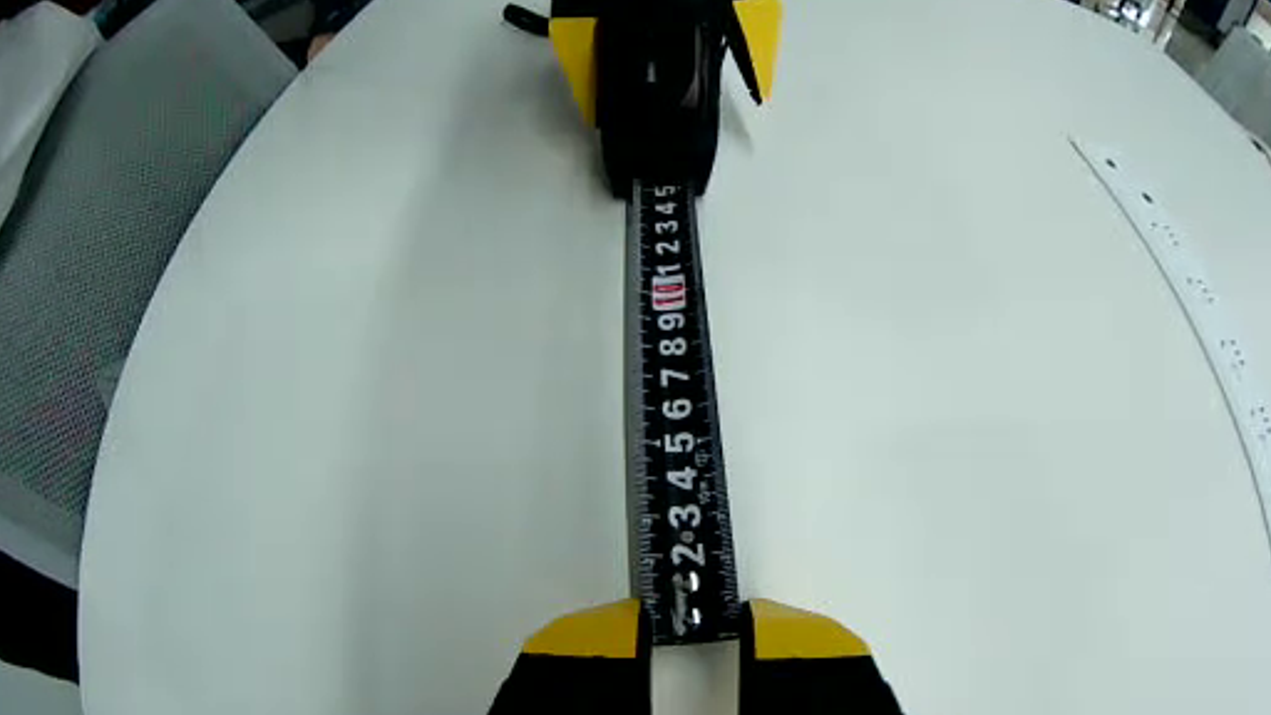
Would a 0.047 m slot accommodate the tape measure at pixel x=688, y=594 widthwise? yes
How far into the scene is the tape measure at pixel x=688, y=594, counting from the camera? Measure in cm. Depth: 11.3 cm.
